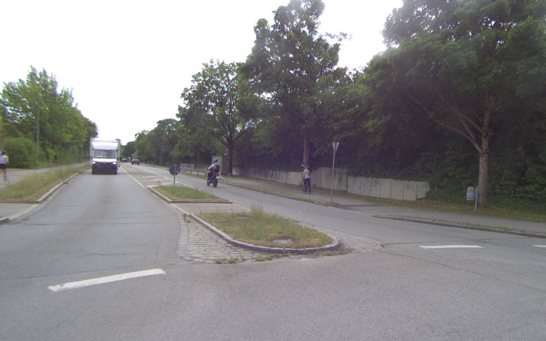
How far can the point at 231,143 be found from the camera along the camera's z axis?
141ft

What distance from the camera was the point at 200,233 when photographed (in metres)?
7.61

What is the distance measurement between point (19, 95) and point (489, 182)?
5139 cm

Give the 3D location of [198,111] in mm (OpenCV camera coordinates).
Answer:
(-9066, -6905, 43975)

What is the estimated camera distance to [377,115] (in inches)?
776

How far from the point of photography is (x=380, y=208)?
14704 mm

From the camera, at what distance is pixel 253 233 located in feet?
24.8

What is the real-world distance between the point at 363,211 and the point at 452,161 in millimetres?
7719

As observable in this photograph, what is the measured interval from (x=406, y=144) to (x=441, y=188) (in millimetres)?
3736

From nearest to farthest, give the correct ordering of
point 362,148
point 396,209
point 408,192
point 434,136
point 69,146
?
point 396,209 < point 434,136 < point 408,192 < point 362,148 < point 69,146

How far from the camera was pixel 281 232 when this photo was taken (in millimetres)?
7706

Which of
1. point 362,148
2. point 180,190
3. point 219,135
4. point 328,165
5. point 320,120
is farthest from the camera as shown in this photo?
point 219,135

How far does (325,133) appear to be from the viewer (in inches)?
927

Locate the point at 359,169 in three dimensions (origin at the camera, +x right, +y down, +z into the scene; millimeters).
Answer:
(5750, -63, 23596)

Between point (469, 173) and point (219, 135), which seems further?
point (219, 135)

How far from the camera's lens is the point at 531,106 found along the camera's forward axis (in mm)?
15832

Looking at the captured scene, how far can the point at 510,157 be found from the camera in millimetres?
15646

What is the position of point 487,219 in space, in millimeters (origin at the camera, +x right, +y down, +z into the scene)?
(7321, 1604, 11973)

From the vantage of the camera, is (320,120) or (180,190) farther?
(320,120)

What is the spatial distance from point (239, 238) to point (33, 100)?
143ft

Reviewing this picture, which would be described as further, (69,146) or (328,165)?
(69,146)

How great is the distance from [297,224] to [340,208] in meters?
6.04

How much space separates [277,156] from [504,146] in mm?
21937
